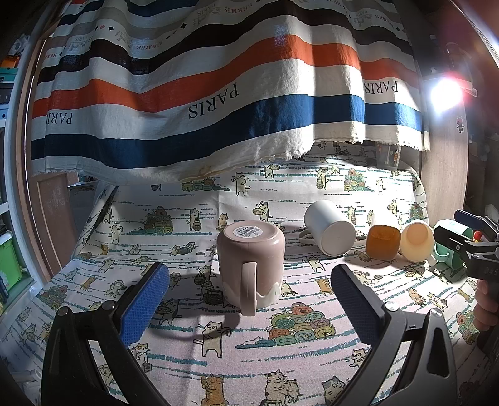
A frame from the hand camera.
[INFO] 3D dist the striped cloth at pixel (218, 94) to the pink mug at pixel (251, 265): 34 cm
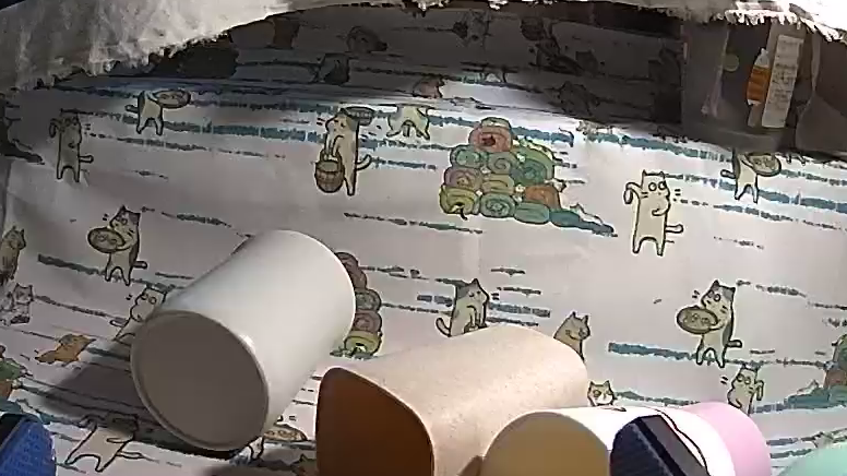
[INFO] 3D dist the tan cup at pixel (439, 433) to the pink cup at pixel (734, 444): 12 cm
